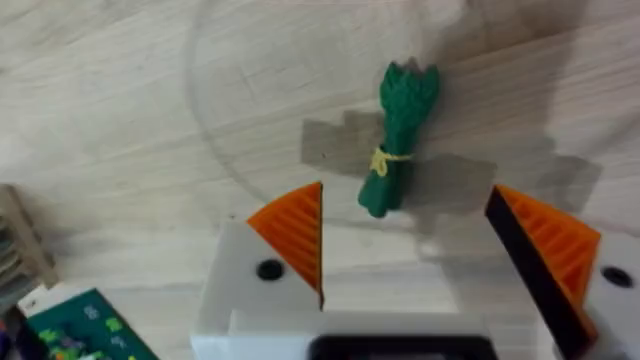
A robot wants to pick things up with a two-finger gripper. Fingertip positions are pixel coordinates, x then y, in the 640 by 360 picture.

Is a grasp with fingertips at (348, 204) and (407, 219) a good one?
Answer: No

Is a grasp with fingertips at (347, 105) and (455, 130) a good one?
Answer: Yes

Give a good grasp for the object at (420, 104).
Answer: [[362, 135], [431, 149]]

